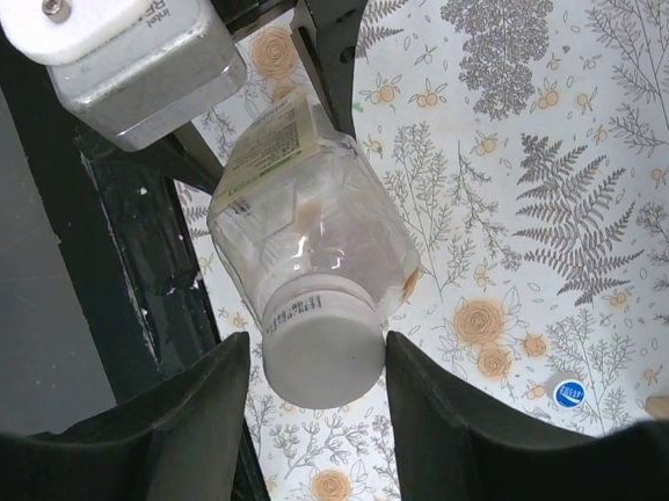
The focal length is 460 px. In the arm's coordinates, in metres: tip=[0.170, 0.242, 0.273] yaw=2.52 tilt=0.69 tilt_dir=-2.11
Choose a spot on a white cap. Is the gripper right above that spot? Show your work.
White cap: pixel (322, 339)
Spot straight below the gripper: (317, 342)
Gap right in the image ≈ 0.002 m
Gap up in the image ≈ 0.001 m
Image right, in the arm's axes = (cos(yaw), sin(yaw)) = (cos(2.52), sin(2.52)) = (-0.813, 0.582)
Image up, in the arm's axes = (-sin(yaw), cos(yaw)) = (-0.582, -0.813)
Move = gap right × image right + gap up × image up = 0.002 × (-0.813, 0.582) + 0.001 × (-0.582, -0.813) = (-0.002, 0.000) m
Goal = tip + move = (0.170, 0.242) + (-0.002, 0.000) = (0.168, 0.242) m
Distance to move = √((-0.002)² + 0.000²) = 0.002 m
Lined up (within 0.02 m)? 0.002 < 0.02, so yes
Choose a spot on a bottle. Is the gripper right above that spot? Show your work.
Bottle: pixel (317, 252)
Spot straight below the gripper: (317, 342)
Gap right in the image ≈ -0.003 m
Gap up in the image ≈ 0.026 m
Image right, in the arm's axes = (cos(yaw), sin(yaw)) = (cos(2.52), sin(2.52)) = (-0.813, 0.582)
Image up, in the arm's axes = (-sin(yaw), cos(yaw)) = (-0.582, -0.813)
Move = gap right × image right + gap up × image up = -0.003 × (-0.813, 0.582) + 0.026 × (-0.582, -0.813) = (-0.013, -0.023) m
Goal = tip + move = (0.170, 0.242) + (-0.013, -0.023) = (0.157, 0.219) m
Distance to move = √((-0.013)² + (-0.023)²) = 0.026 m
Lined up (within 0.02 m)? 0.026 ≥ 0.02, so no
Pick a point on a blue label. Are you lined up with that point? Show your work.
Blue label: pixel (569, 394)
Spot straight below the gripper: (317, 342)
Gap right in the image ≈ 0.205 m
Gap up in the image ≈ -0.124 m
Image right, in the arm's axes = (cos(yaw), sin(yaw)) = (cos(2.52), sin(2.52)) = (-0.813, 0.582)
Image up, in the arm's axes = (-sin(yaw), cos(yaw)) = (-0.582, -0.813)
Move = gap right × image right + gap up × image up = 0.205 × (-0.813, 0.582) + (-0.124) × (-0.582, -0.813) = (-0.094, 0.220) m
Goal = tip + move = (0.170, 0.242) + (-0.094, 0.220) = (0.076, 0.462) m
Distance to move = √((-0.094)² + 0.220²) = 0.239 m
Lined up (within 0.02 m)? 0.239 ≥ 0.02, so no
